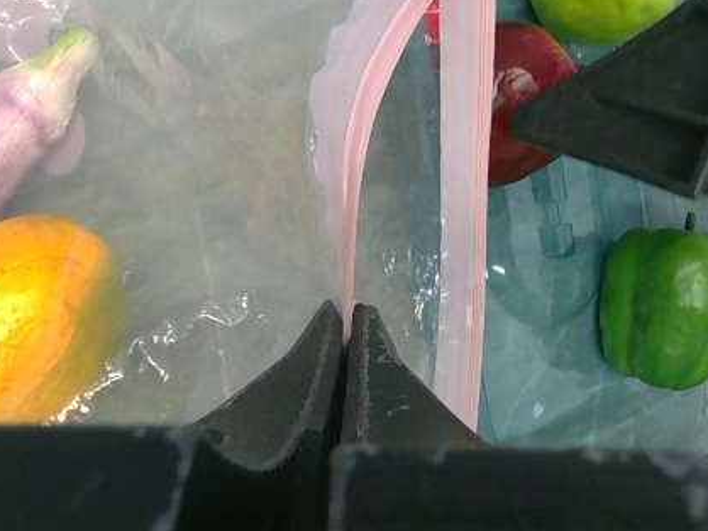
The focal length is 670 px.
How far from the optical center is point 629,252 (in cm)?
37.9

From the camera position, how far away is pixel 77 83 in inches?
9.63

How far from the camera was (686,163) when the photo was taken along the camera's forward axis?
21.1 centimetres

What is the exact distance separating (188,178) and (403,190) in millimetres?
110

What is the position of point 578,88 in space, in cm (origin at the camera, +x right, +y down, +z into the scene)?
(8.1, -6.4, 23.5)

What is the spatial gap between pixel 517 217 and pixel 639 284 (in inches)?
3.07

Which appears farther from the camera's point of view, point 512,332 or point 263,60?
point 512,332

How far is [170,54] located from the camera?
0.950 ft

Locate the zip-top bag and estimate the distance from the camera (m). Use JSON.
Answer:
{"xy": [214, 151], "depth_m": 0.298}

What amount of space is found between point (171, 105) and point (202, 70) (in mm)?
22

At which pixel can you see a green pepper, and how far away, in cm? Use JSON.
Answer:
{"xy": [676, 306], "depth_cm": 35.0}

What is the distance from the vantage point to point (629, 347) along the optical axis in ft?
1.23

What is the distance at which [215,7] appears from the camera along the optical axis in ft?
0.98

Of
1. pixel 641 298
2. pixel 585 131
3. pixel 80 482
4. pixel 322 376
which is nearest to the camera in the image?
pixel 80 482

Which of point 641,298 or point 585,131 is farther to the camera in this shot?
point 641,298

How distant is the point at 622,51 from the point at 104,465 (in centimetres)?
23.3

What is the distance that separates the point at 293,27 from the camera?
311 millimetres

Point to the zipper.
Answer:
[464,134]

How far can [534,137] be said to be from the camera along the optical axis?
246 mm

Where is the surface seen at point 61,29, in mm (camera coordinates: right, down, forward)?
(-119, -97, 270)
